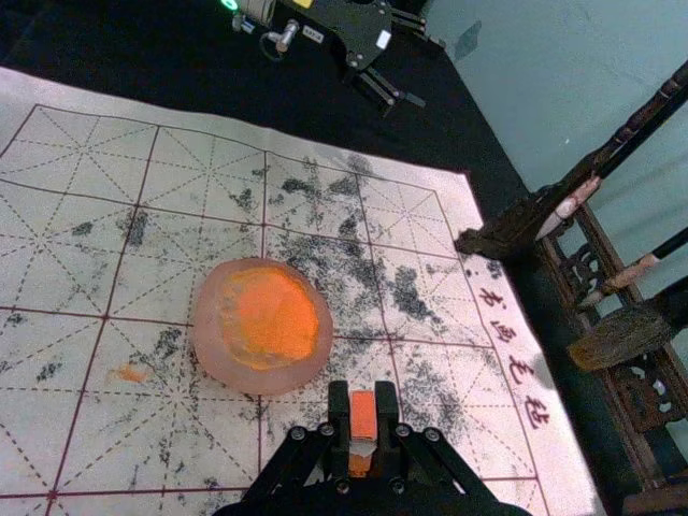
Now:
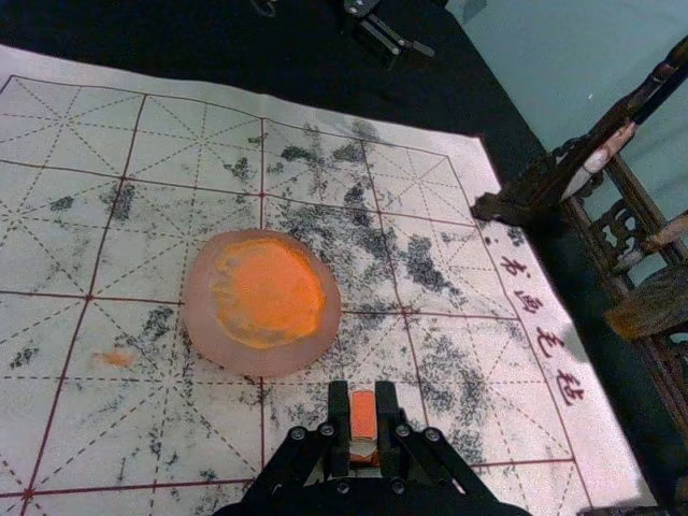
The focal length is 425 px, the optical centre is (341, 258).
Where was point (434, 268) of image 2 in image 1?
[419, 297]
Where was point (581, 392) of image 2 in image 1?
[546, 417]
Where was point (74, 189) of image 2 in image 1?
[93, 215]
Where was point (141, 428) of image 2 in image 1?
[152, 438]
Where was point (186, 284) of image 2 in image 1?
[193, 307]
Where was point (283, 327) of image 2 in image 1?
[280, 350]
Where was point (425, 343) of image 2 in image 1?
[407, 368]
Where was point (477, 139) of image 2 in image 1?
[463, 175]
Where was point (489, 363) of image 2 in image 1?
[465, 388]
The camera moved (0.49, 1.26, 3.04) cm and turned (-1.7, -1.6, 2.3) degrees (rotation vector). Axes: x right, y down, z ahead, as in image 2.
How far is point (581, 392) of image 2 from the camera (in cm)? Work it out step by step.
Same point in image 1: (546, 417)
Lens distortion: small
Without the rotation = (546, 417) rotated by (1.7, 1.6, -2.3) degrees = (565, 396)
Parallax in x = 565 - 581 = -16 px
Pixels from centre = 565 - 341 = 224 px
Depth = (focal length * move right - pixels from centre * move ahead) / parallax = (425 * 0.49 - 224 * 3.04) / (-16) = (208.25 - 680.96) / (-16) = -472.71 / (-16) = 29.5 cm
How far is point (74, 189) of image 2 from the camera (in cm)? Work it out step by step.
Same point in image 1: (93, 215)
Lens distortion: small
Without the rotation = (93, 215) rotated by (1.7, 1.6, -2.3) degrees = (106, 213)
Parallax in x = 106 - 74 = 32 px
Pixels from centre = 106 - 341 = -235 px
Depth = (focal length * move right - pixels from centre * move ahead) / parallax = (425 * 0.49 - (-235) * 3.04) / 32 = (208.25 - (-714.4)) / 32 = 922.65 / 32 = 28.8 cm
